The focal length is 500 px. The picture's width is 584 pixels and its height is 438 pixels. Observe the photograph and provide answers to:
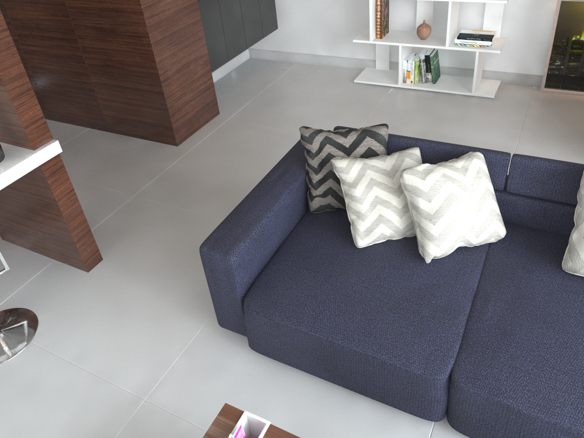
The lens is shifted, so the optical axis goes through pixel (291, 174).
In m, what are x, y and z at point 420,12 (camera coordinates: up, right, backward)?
(1.30, 1.03, -4.06)

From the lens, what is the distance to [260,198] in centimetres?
222

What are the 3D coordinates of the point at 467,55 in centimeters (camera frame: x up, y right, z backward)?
(96, 143, -410)

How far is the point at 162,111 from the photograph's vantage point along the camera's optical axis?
3.61 meters

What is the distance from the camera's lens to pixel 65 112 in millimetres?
4175

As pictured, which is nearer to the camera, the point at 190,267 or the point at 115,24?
the point at 190,267

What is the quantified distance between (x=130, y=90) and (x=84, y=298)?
1.67 metres

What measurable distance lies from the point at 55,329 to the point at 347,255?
142 centimetres

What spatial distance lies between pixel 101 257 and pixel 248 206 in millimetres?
1068

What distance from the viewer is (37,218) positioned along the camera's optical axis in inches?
103

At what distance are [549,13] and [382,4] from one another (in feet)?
3.97

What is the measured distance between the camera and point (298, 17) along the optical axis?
4639 millimetres

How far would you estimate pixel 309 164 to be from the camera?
234 centimetres

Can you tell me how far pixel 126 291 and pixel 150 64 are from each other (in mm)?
1596

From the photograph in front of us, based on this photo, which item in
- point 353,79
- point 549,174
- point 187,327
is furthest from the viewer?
point 353,79

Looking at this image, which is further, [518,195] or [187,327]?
[187,327]

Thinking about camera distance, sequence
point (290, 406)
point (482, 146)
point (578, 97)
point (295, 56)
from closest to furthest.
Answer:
point (290, 406) → point (482, 146) → point (578, 97) → point (295, 56)

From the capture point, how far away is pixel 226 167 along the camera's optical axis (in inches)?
135

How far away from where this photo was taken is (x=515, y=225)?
7.28ft

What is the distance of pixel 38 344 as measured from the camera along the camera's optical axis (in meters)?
2.31

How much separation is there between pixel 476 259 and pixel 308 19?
10.3 feet

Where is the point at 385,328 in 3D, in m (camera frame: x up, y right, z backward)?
(-0.56, 0.34, -1.82)
